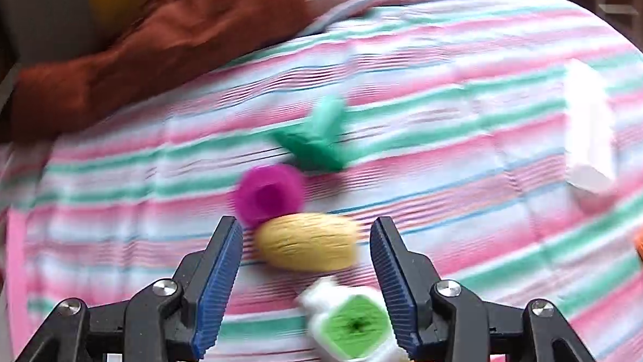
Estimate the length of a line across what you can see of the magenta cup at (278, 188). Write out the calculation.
Actual size ≈ 5.7 cm
Opposite edges: (233, 206), (305, 179)
Size in the image = √((305 − 233)² + (206 − 179)²) = 77 px
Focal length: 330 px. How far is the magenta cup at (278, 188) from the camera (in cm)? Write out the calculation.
Depth = focal length × actual size ÷ size in the image = 330 × 5.7 ÷ 77 = 24.4 cm
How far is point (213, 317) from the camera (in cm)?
7.6
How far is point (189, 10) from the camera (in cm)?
41.6
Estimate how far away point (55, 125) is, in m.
0.376
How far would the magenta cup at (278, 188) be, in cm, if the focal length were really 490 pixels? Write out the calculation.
Depth = focal length × actual size ÷ size in the image = 490 × 5.7 ÷ 77 = 36.3 cm
